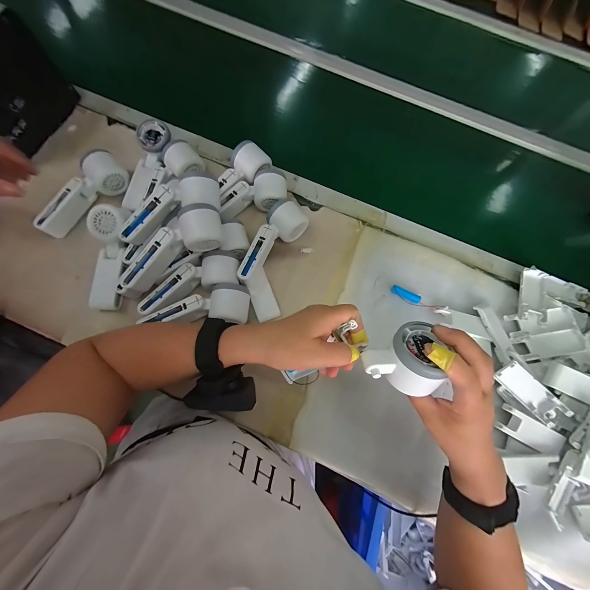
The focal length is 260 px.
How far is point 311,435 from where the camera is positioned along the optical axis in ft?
1.281

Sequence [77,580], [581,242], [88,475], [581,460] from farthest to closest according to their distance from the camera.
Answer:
[581,242] → [581,460] → [88,475] → [77,580]

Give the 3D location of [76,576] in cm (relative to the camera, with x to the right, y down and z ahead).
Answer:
(-12.0, 15.4, 14.0)

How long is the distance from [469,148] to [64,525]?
79.3 cm

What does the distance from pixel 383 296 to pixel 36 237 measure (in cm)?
59.5

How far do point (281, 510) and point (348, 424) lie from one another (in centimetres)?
18.4

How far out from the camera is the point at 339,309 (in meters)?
0.269

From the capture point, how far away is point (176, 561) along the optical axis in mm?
165

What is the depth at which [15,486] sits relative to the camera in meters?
0.154

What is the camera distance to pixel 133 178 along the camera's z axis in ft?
1.478

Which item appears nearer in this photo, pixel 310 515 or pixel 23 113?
pixel 310 515

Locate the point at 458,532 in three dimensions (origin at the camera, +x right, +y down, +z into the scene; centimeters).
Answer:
(17.3, 25.2, 27.2)

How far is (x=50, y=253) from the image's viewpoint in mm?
420

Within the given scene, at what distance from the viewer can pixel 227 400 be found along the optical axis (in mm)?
265

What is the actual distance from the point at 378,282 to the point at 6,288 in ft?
1.972

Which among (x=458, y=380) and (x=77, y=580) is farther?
(x=458, y=380)

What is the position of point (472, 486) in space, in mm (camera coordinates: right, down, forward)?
(173, 186, 249)

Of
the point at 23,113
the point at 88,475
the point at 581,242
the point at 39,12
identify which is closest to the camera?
the point at 88,475

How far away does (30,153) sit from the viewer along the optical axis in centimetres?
45.2

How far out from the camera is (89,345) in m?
0.267

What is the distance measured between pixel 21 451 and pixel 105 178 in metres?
0.408

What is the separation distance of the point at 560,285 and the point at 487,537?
441 mm
